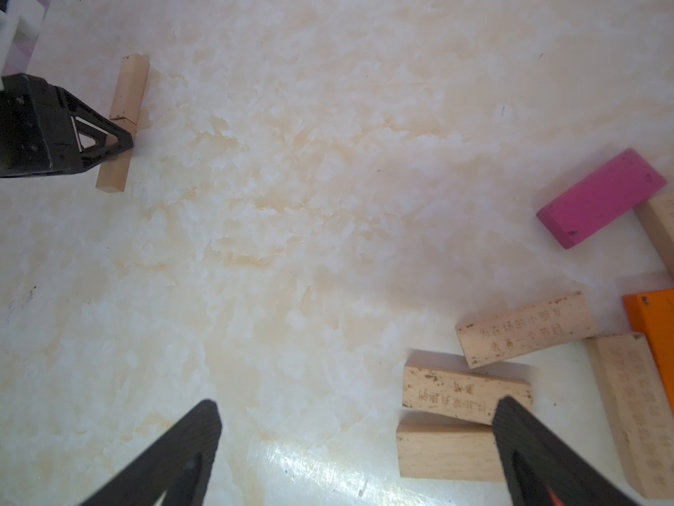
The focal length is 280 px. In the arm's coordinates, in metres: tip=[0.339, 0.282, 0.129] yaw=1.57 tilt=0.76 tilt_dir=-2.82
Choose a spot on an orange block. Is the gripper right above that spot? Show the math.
Orange block: at (668, 313)
Where the gripper would land: (399, 371)
Error right in the picture ≈ 0.150 m
Error up in the picture ≈ 0.037 m
Picture right, in the arm's axes = (cos(yaw), sin(yaw)) = (cos(1.57), sin(1.57)) = (0.001, 1.000)
Picture up, in the arm's axes = (-sin(yaw), cos(yaw)) = (-1.000, 0.001)
Move = error right × picture right + error up × picture up = 0.150 × (0.001, 1.000) + 0.037 × (-1.000, 0.001) = (-0.037, 0.150) m
New position = tip + move = (0.339, 0.282) + (-0.037, 0.150) = (0.302, 0.432) m
Distance to move = √((-0.037)² + 0.150²) = 0.154 m
Lined up (within 0.02 m)? 0.154 ≥ 0.02, so no
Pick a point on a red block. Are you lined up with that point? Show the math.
Red block: at (626, 181)
Where the gripper would land: (399, 371)
Error right in the picture ≈ 0.142 m
Error up in the picture ≈ 0.110 m
Picture right, in the arm's axes = (cos(yaw), sin(yaw)) = (cos(1.57), sin(1.57)) = (0.001, 1.000)
Picture up, in the arm's axes = (-sin(yaw), cos(yaw)) = (-1.000, 0.001)
Move = error right × picture right + error up × picture up = 0.142 × (0.001, 1.000) + 0.110 × (-1.000, 0.001) = (-0.110, 0.142) m
New position = tip + move = (0.339, 0.282) + (-0.110, 0.142) = (0.229, 0.424) m
Distance to move = √((-0.110)² + 0.142²) = 0.180 m
Lined up (within 0.02 m)? 0.180 ≥ 0.02, so no
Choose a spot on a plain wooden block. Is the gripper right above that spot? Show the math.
Plain wooden block: at (553, 322)
Where the gripper would land: (399, 371)
Error right in the picture ≈ 0.094 m
Error up in the picture ≈ 0.032 m
Picture right, in the arm's axes = (cos(yaw), sin(yaw)) = (cos(1.57), sin(1.57)) = (0.001, 1.000)
Picture up, in the arm's axes = (-sin(yaw), cos(yaw)) = (-1.000, 0.001)
Move = error right × picture right + error up × picture up = 0.094 × (0.001, 1.000) + 0.032 × (-1.000, 0.001) = (-0.032, 0.094) m
New position = tip + move = (0.339, 0.282) + (-0.032, 0.094) = (0.307, 0.376) m
Distance to move = √((-0.032)² + 0.094²) = 0.099 m
Lined up (within 0.02 m)? 0.099 ≥ 0.02, so no
